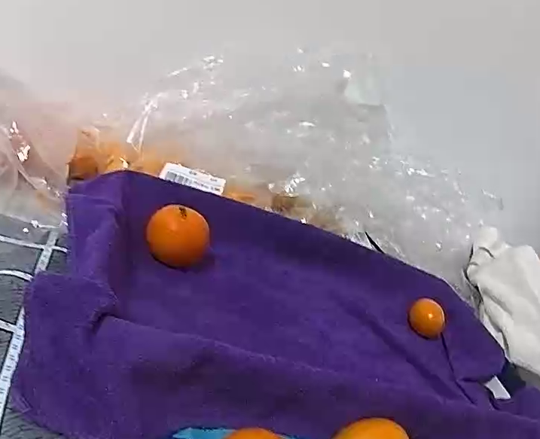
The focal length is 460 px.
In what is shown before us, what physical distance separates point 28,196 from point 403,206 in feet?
1.323

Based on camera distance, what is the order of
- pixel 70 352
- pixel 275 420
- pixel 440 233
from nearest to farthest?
pixel 70 352
pixel 275 420
pixel 440 233

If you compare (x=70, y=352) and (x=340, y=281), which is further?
(x=340, y=281)

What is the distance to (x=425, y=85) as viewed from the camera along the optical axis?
560mm

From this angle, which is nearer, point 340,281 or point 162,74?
point 340,281

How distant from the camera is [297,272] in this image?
1.249ft

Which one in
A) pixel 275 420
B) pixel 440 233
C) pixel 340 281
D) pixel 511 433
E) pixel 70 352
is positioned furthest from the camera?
pixel 440 233

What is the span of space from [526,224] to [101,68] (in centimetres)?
65.4

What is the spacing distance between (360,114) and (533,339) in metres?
0.310

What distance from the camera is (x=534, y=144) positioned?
2.087ft

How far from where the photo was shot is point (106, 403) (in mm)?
152

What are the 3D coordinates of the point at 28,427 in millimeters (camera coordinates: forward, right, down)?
(141, -89, 73)

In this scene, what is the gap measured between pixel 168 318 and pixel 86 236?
65 millimetres

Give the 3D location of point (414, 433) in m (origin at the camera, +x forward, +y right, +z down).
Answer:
(0.221, 0.081, 0.108)

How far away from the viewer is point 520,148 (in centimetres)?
63.2

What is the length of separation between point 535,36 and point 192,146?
1.737 feet

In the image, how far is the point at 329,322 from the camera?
0.323 meters

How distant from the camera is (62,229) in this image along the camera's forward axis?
11.21 inches

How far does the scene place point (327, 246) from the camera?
1.325ft

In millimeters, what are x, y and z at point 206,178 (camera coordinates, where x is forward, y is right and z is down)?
(421, -56, -39)

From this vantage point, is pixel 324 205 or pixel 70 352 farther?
pixel 324 205

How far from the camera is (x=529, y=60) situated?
0.582m

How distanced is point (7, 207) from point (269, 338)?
7.54 inches
